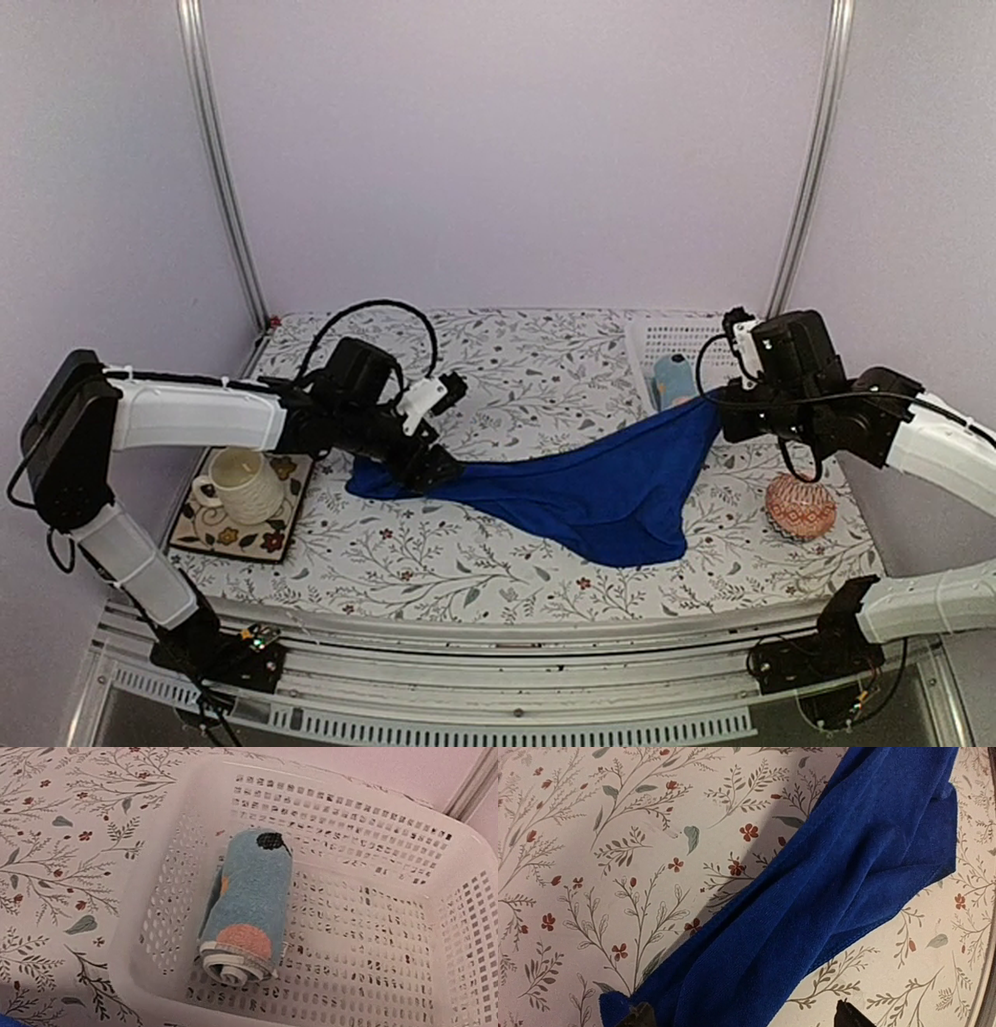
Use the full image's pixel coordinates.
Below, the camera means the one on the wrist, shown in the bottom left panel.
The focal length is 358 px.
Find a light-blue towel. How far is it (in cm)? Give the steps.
Location: (249, 904)
Opposite edges: (236, 987), (253, 830)
Size in the image = √((253 − 236)² + (987 − 830)²) = 158 px
Real size ≈ 14.0 cm
Depth = focal length × real size ÷ size in the image = 358 × 14.0 ÷ 158 = 31.7 cm
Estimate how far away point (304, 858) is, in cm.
39.4
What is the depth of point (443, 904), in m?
0.37
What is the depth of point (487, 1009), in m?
0.27
